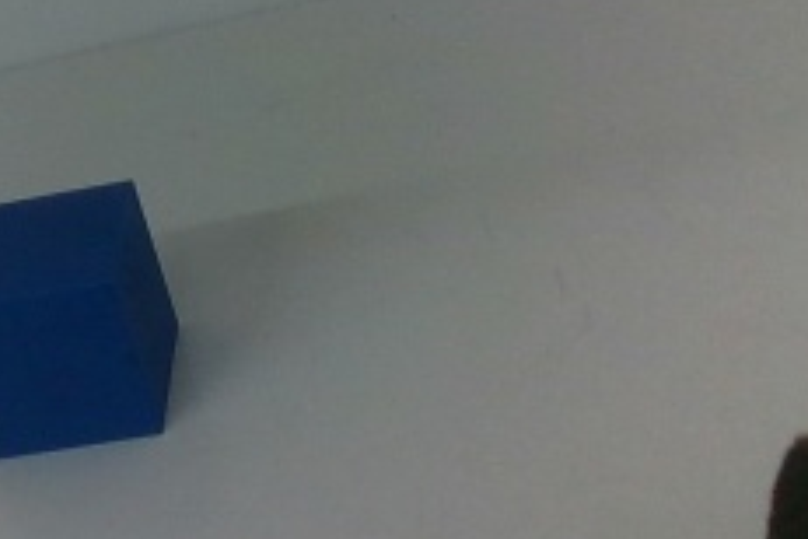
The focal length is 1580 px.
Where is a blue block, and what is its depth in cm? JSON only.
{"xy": [50, 316], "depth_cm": 39.9}
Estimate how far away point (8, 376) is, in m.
0.411
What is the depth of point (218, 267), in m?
0.487
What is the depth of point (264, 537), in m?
0.381
